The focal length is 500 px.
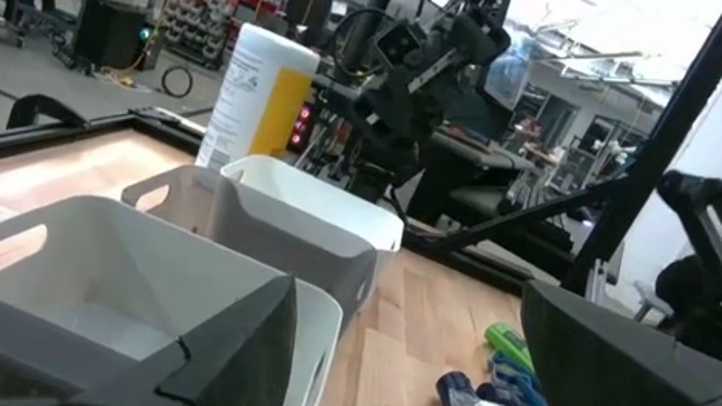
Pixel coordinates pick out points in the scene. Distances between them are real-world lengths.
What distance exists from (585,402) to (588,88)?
4.07 metres

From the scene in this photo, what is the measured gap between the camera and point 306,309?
350mm

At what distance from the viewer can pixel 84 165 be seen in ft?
1.82

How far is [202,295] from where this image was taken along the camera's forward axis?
1.195ft

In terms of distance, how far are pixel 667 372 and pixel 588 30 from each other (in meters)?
4.31

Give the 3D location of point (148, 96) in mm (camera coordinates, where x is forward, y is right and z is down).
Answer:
(3220, -1363, -683)

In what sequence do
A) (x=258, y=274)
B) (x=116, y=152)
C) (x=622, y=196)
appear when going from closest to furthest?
(x=258, y=274), (x=116, y=152), (x=622, y=196)

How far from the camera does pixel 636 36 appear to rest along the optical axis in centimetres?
371.5

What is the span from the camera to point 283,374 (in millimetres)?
95

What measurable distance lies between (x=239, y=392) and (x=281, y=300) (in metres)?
0.02

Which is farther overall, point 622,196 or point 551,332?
point 622,196

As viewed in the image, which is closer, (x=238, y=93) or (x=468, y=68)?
(x=468, y=68)

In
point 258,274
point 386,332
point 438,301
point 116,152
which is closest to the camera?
point 258,274

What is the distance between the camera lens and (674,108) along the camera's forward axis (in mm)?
672

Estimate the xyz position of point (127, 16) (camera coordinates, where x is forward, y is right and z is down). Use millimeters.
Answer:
(3296, -1538, -1228)

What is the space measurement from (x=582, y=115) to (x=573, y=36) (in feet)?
2.13

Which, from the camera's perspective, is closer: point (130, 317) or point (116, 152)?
point (130, 317)

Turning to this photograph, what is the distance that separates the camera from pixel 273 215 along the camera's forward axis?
48.1cm

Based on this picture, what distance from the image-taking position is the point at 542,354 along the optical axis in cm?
9.4

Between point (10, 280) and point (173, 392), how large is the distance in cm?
32.1

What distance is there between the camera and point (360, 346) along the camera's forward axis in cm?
42.5

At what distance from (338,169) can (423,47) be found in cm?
24.5

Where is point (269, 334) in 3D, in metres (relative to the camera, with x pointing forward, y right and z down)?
(0.085, -0.016, 0.022)
